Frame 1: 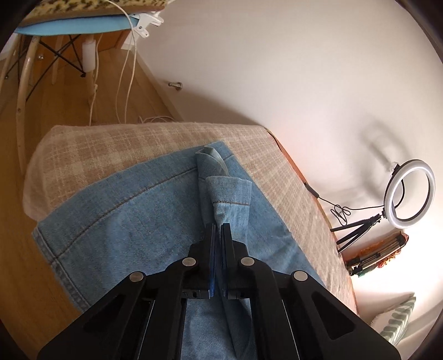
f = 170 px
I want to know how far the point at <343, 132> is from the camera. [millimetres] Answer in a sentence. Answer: I'd estimate 474 millimetres.
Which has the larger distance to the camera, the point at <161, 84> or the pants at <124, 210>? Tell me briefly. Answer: Farther: the point at <161, 84>
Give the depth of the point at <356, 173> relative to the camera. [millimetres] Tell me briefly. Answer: Maybe 478 millimetres.
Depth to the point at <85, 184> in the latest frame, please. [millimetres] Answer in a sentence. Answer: I'd estimate 111 millimetres.
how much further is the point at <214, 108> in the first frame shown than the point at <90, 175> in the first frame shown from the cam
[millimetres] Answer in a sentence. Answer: I'd say 612 millimetres.
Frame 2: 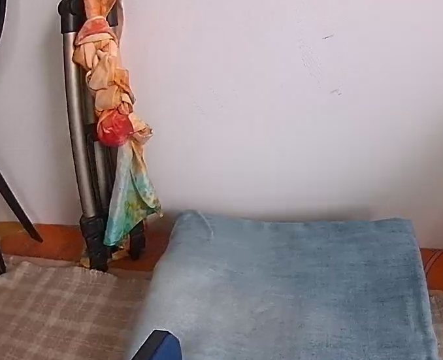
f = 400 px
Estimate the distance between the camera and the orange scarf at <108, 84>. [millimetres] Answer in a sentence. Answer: That's 378 millimetres.
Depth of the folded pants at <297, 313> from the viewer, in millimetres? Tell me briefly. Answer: About 321 millimetres from the camera.
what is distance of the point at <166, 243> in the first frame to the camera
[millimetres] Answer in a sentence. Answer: Its depth is about 134 millimetres.
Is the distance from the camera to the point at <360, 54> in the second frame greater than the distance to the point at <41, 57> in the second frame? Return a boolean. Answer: false
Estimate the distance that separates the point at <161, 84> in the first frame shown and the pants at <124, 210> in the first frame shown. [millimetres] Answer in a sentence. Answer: I get 1002 millimetres.
